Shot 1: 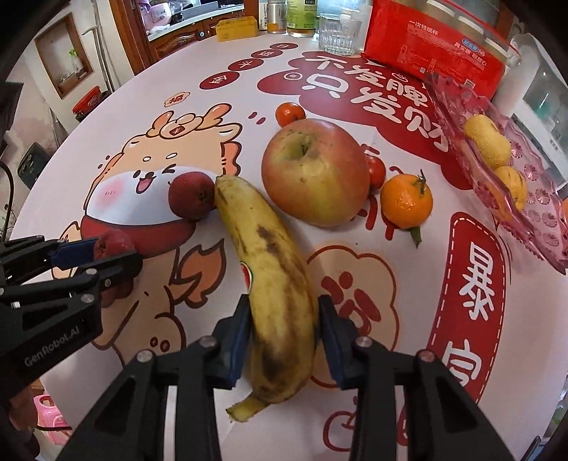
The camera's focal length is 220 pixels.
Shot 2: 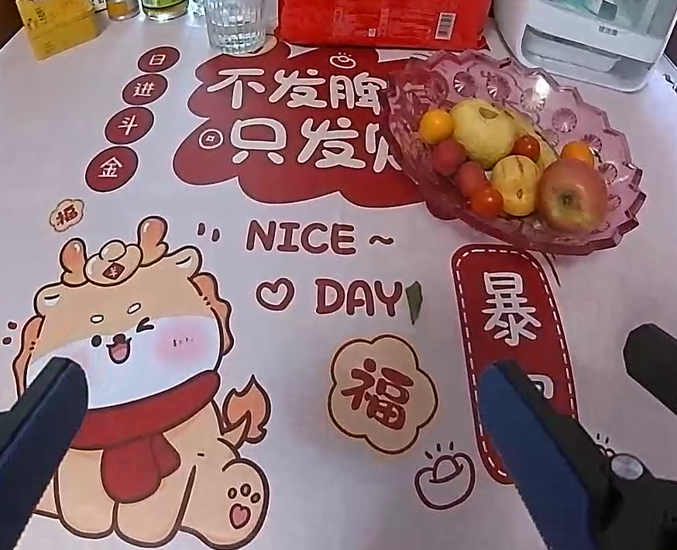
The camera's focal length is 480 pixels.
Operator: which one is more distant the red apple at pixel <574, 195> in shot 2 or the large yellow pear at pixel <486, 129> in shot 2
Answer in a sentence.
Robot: Of the red apple at pixel <574, 195> in shot 2 and the large yellow pear at pixel <486, 129> in shot 2, the camera is farther from the large yellow pear.
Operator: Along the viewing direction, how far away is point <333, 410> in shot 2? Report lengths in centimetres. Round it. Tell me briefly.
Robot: Point <333, 410> in shot 2 sits 32 centimetres from the camera.
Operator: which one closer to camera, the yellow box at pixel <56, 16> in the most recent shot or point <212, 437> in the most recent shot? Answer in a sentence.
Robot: Of point <212, 437> in the most recent shot and the yellow box at pixel <56, 16> in the most recent shot, the one nearer the lens is point <212, 437> in the most recent shot.
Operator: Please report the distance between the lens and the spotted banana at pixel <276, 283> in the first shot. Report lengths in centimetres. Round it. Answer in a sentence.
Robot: The spotted banana at pixel <276, 283> in the first shot is at a depth of 10 centimetres.
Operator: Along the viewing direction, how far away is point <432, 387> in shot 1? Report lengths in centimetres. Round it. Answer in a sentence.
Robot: The photo places point <432, 387> in shot 1 at a depth of 5 centimetres.
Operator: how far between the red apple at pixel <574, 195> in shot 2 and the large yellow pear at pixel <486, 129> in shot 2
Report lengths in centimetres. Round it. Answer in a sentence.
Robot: From the red apple at pixel <574, 195> in shot 2 to the large yellow pear at pixel <486, 129> in shot 2 it is 11 centimetres.
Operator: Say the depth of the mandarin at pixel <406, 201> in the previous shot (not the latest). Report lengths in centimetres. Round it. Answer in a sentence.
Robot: The scene depth at the mandarin at pixel <406, 201> in the previous shot (not the latest) is 12 centimetres.
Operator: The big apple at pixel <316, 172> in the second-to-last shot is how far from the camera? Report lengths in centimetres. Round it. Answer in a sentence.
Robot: Measured from the camera, the big apple at pixel <316, 172> in the second-to-last shot is 10 centimetres away.
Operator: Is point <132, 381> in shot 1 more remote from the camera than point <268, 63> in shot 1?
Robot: No.
